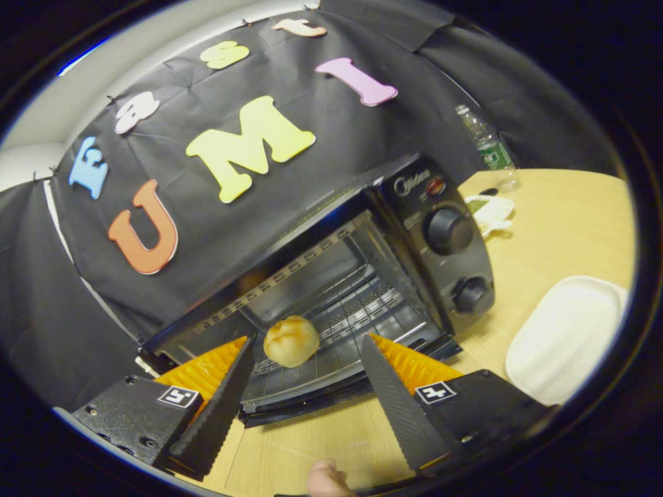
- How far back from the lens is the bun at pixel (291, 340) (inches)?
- approx. 9.9 inches
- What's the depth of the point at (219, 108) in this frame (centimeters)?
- approx. 54.5 centimeters
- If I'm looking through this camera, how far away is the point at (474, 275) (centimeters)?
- approx. 17.1 centimeters
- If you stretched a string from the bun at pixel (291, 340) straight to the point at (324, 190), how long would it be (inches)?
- approx. 19.7 inches
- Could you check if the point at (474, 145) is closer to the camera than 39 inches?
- yep
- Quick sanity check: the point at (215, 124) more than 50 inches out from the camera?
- nope
